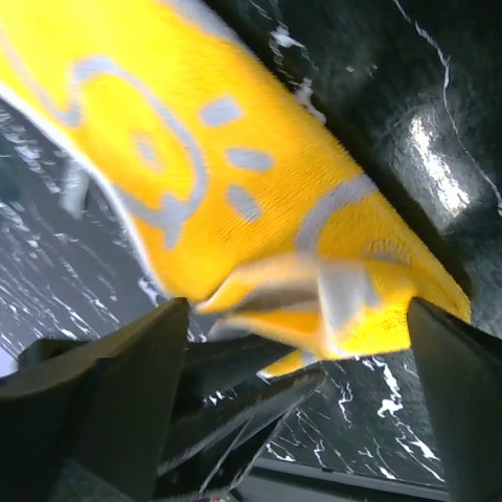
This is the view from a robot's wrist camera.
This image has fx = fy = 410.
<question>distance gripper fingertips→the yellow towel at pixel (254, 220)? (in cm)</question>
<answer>4.3 centimeters</answer>
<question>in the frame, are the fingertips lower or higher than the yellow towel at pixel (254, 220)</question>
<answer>lower</answer>
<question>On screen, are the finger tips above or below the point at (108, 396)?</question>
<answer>above</answer>
